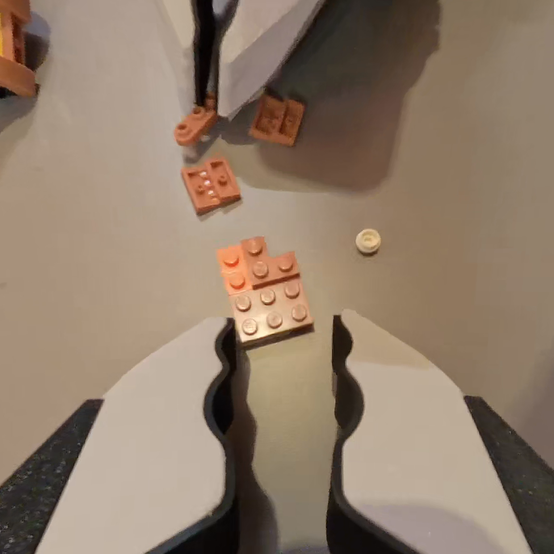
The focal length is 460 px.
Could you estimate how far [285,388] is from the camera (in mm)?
143

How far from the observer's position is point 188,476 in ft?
0.237

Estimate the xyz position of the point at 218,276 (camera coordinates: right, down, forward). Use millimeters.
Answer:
(-20, 2, 159)

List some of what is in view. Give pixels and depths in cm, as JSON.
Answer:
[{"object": "orange L-shaped plate assembly", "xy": [265, 293], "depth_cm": 15.0}, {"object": "tan round stud", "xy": [368, 241], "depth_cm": 15.9}]

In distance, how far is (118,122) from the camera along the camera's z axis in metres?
0.183

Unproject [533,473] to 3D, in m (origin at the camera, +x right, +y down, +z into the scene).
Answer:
(0.043, 0.034, 0.071)

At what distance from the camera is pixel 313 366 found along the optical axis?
0.477 feet

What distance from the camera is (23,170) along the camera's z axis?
177 millimetres

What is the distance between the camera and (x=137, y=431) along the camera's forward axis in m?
0.083

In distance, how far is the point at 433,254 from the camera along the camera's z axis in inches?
6.24

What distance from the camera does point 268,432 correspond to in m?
0.138
